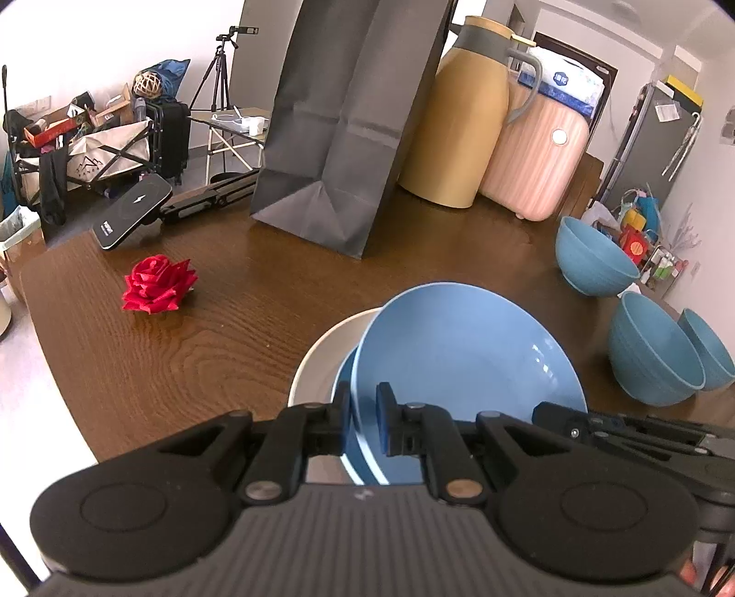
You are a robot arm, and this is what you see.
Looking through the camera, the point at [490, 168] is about 0.569 metres away.
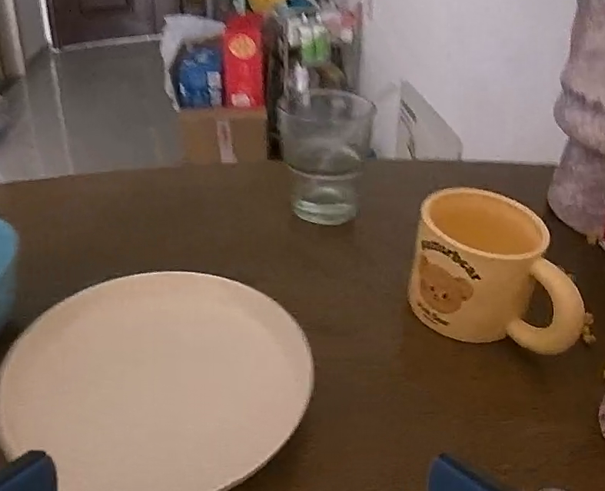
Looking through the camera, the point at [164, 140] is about 2.763 metres away.
